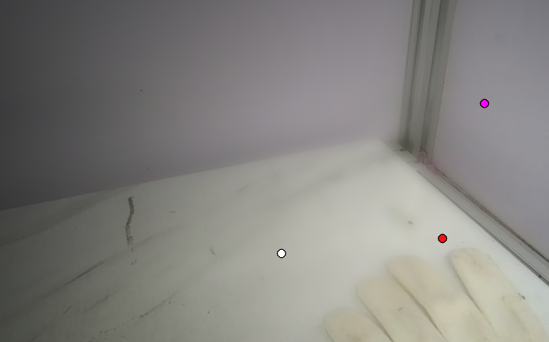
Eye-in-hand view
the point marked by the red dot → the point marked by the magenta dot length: 156 millimetres.
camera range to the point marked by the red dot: 313 millimetres.
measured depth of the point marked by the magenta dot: 396 millimetres.
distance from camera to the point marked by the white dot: 309 millimetres.
